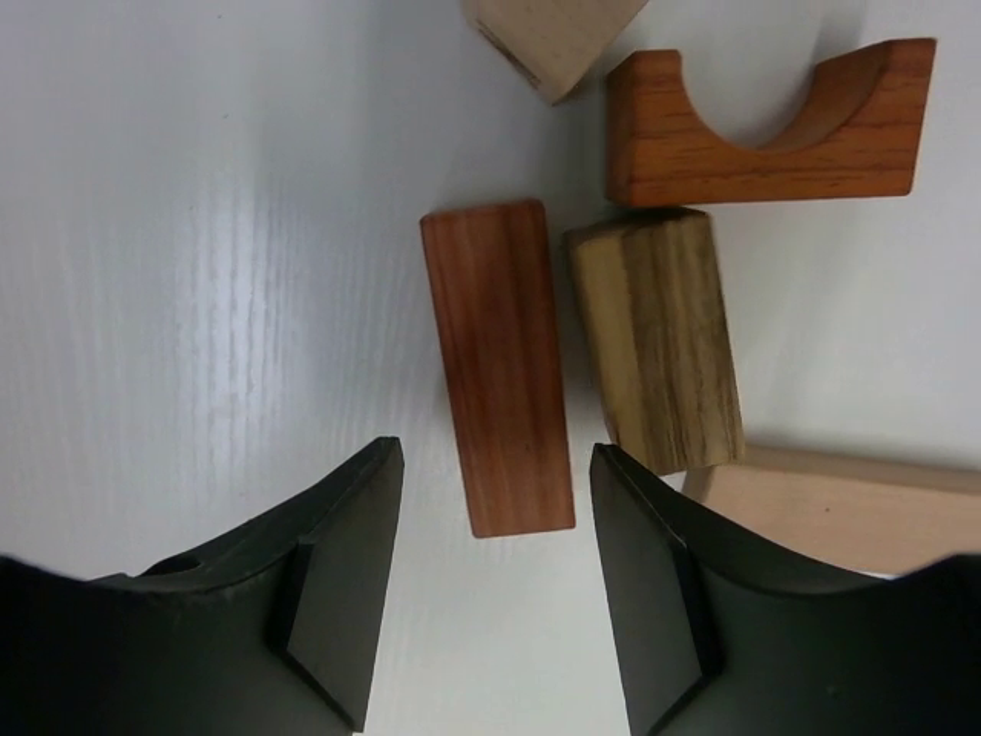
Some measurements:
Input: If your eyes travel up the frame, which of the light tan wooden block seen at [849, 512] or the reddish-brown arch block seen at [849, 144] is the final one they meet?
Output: the reddish-brown arch block
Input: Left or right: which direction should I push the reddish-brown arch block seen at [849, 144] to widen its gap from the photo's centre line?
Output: right
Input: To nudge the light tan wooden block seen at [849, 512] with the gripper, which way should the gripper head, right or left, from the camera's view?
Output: right
